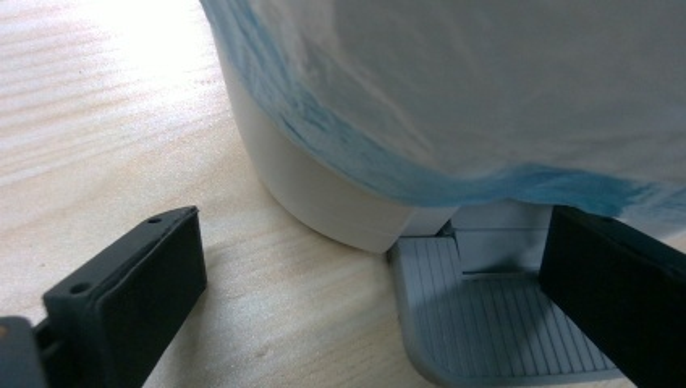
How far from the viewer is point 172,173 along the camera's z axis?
114 mm

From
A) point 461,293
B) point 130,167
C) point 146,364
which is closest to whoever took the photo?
point 146,364

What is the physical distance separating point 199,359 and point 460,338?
6.5 cm

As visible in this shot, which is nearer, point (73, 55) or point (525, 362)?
point (525, 362)

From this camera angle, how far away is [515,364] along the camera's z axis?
7.9cm

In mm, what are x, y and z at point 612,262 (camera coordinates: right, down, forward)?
(52, 13, 67)

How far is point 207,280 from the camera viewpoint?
3.88 inches

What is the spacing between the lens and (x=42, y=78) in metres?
0.127

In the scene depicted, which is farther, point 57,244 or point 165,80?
point 165,80

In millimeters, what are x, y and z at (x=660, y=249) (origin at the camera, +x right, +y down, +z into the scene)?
(58, 10, 64)

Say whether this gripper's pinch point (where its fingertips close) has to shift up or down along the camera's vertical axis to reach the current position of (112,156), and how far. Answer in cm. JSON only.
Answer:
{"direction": "up", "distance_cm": 2.0}

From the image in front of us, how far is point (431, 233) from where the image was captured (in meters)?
0.091

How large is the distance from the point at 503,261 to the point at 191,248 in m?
0.078

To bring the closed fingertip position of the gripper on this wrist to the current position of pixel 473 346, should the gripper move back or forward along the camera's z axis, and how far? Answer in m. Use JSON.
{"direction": "back", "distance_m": 0.033}

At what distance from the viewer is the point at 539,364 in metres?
0.080

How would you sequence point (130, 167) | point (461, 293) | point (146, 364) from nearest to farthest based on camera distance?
1. point (146, 364)
2. point (461, 293)
3. point (130, 167)

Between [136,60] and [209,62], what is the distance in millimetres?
27

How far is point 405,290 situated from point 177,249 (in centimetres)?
5.3

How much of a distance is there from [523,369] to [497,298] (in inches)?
0.63

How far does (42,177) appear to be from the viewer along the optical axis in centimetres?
10.8

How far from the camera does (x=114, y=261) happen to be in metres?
0.061

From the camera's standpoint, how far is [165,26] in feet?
0.489

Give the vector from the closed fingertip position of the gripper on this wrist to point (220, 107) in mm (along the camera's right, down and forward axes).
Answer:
(-55, -40, 17)

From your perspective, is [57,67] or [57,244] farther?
[57,67]

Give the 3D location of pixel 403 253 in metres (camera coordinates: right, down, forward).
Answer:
(0.015, 0.015, 0.088)

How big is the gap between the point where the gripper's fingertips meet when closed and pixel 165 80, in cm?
9.5

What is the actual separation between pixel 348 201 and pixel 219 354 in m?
0.054
